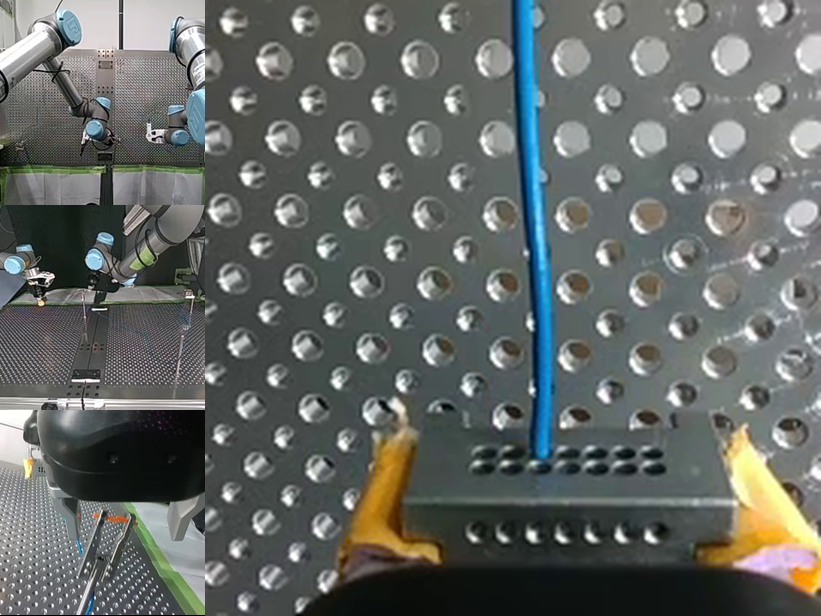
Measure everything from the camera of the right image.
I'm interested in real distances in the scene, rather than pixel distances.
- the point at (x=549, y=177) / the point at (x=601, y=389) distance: 6.2 cm
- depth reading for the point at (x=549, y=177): 24.5 cm
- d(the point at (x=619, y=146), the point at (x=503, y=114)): 3.2 cm
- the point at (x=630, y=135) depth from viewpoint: 23.7 cm
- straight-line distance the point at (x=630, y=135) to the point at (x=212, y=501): 17.6 cm
